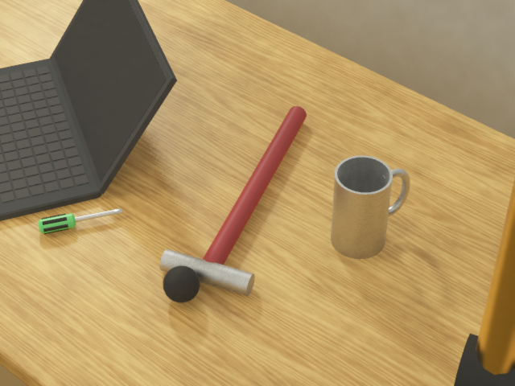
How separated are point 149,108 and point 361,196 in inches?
11.28

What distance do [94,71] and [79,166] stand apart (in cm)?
14.0

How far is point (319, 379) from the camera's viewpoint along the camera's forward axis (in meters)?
1.199

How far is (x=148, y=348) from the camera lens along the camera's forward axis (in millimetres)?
1231

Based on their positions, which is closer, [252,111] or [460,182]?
[460,182]

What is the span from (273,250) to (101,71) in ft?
1.140

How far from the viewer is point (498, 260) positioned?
88.5cm

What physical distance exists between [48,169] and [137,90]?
163mm

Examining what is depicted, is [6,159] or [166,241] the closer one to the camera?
[166,241]

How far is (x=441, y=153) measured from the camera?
147.0cm

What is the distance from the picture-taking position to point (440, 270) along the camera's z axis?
1316 mm

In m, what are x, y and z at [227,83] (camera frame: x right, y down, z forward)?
(-0.043, -0.157, 1.583)

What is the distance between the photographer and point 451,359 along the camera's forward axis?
121.9cm

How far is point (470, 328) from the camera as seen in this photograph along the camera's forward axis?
1.251 metres

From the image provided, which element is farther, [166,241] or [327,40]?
[327,40]

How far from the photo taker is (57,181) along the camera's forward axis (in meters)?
1.415

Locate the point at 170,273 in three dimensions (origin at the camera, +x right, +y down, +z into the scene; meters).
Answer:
(-0.100, 0.091, 1.261)
